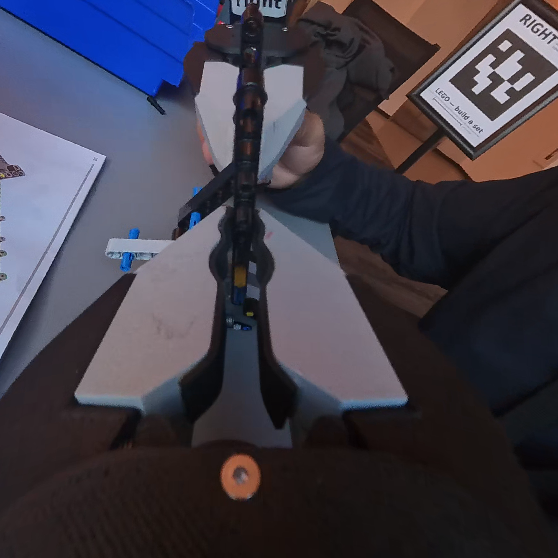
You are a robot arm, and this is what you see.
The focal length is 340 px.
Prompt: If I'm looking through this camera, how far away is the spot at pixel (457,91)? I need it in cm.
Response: 86.1 centimetres or so.

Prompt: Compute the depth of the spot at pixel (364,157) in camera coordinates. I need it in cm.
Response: 368.8 centimetres from the camera.

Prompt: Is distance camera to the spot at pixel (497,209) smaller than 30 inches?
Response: Yes

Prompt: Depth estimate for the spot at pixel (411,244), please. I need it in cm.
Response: Around 41.7 centimetres.

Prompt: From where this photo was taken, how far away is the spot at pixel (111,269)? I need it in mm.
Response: 197 millimetres from the camera.

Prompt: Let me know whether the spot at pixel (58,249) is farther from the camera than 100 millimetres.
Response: Yes

